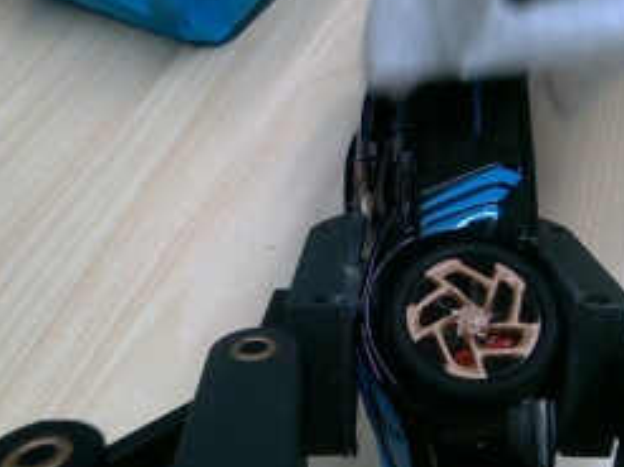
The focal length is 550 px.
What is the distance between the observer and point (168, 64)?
0.212 m

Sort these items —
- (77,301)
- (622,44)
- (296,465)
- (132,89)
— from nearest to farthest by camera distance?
1. (296,465)
2. (622,44)
3. (77,301)
4. (132,89)

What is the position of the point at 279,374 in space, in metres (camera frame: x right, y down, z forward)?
(-0.004, 0.016, 0.065)

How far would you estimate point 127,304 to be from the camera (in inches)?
6.29

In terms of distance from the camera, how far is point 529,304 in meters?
0.069

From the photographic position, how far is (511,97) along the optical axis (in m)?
0.084

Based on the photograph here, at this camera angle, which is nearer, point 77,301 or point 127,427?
point 127,427

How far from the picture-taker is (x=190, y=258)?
0.163 meters

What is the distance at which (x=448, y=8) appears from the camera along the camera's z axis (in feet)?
0.248

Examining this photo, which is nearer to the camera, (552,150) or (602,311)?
(602,311)

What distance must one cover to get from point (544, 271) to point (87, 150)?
0.166m

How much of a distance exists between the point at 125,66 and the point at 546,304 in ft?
0.631

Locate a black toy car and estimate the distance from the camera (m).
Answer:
(463,165), 0.080 m

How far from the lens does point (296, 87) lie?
19.2 cm

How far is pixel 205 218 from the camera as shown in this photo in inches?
6.69

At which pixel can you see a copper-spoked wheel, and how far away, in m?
[471, 326], 0.068 m

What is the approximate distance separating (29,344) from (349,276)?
11.7cm

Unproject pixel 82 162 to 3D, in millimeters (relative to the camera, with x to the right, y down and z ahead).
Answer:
(-75, -24, 193)

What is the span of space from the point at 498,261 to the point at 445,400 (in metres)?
0.020
